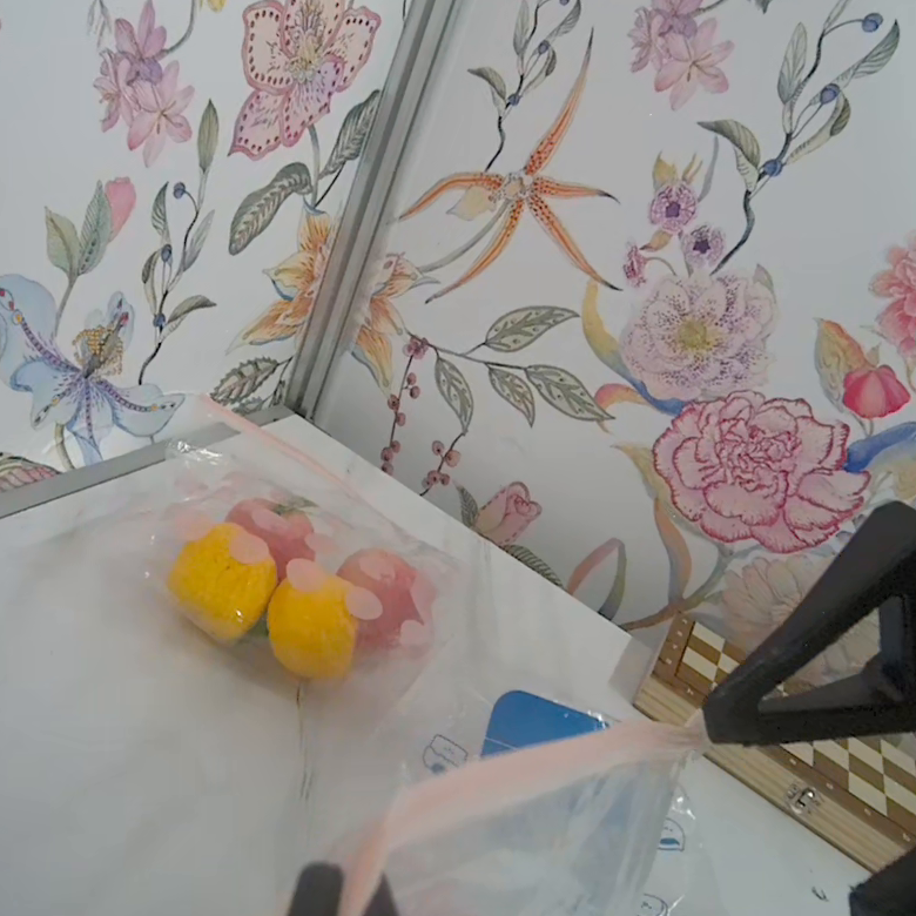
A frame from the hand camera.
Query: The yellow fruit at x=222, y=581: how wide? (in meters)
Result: I'd put it at 0.060 meters.
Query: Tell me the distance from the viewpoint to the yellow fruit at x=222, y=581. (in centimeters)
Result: That's 46.2 centimeters.
